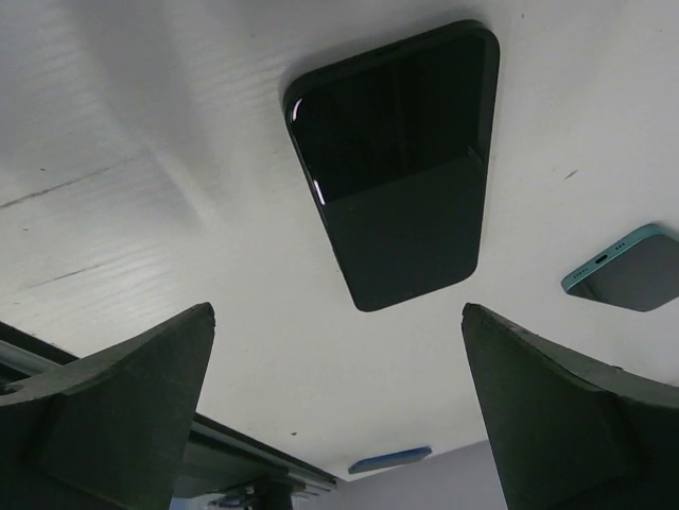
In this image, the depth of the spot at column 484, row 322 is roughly 12.5 centimeters.
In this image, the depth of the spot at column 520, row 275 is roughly 27.2 centimeters.
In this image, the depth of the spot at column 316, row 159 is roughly 14.4 centimeters.
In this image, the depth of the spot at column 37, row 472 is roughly 6.4 centimeters.
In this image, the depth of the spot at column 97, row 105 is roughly 11.6 centimeters.
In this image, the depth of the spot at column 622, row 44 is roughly 14.1 centimeters.
